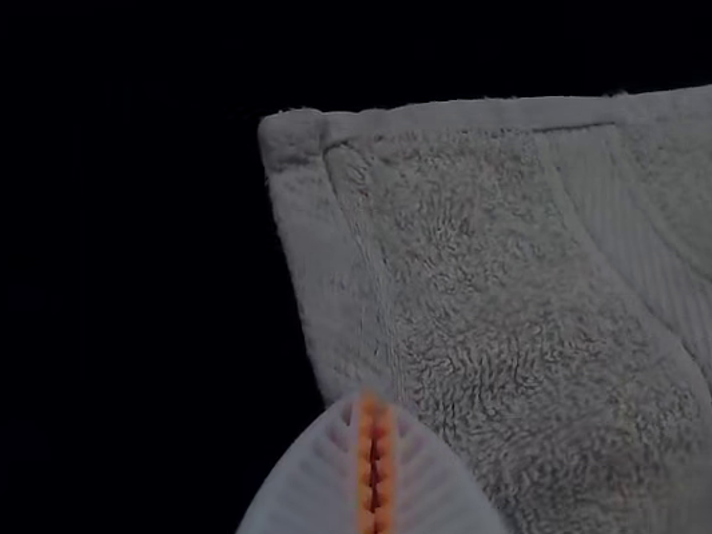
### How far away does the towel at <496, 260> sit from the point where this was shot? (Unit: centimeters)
about 18 centimeters

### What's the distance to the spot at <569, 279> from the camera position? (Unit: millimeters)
about 189 millimeters

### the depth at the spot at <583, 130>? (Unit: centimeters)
about 21 centimeters

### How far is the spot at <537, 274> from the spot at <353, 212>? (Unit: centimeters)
about 5 centimeters

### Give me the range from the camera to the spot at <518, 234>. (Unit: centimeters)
about 19 centimeters

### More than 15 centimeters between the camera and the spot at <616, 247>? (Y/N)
Y

